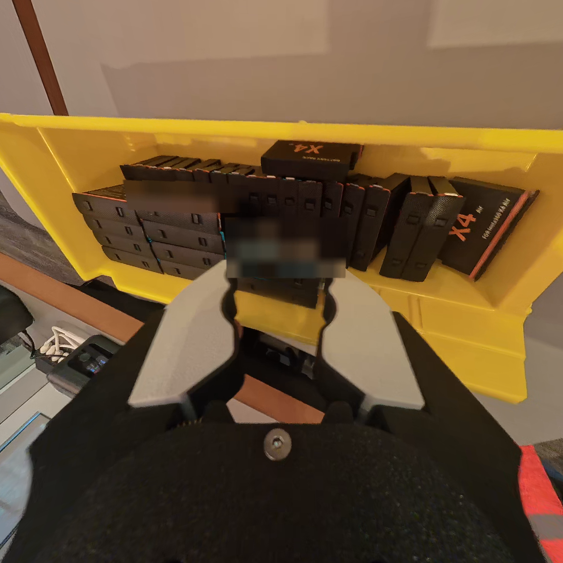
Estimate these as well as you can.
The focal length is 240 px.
How much extra depth does the spot at (536, 309) have over the spot at (312, 342) (cm)?
4.8
Is the spot at (135, 361) farther from the camera than the black battery near (275, 292)? Reply YES or NO.
NO.
Length of the straight line joining the black battery near (275, 292) and the spot at (312, 342) (cm)?
3.8
What's the distance from my viewpoint to the spot at (137, 263) (cm)?
18.0
Are the camera and the spot at (198, 95) separated by more than 10cm? Reply YES or NO.
YES.
What distance is the spot at (27, 407) from the camera at (cm)?
285.3
what is distance of the spot at (456, 318) to the camera
Answer in cm.
13.8
